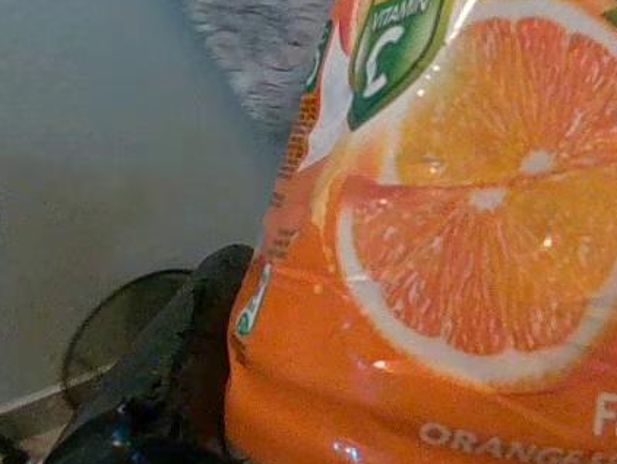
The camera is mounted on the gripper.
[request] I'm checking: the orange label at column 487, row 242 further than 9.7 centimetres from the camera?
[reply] Nope
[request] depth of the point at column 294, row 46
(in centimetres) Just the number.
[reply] 51.2
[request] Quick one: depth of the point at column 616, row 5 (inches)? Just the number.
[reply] 2.3
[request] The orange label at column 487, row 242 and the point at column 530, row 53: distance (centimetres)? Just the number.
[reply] 2.0
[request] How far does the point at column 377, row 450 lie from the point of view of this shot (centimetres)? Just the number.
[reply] 5.8
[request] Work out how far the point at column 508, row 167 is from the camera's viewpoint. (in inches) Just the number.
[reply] 2.3
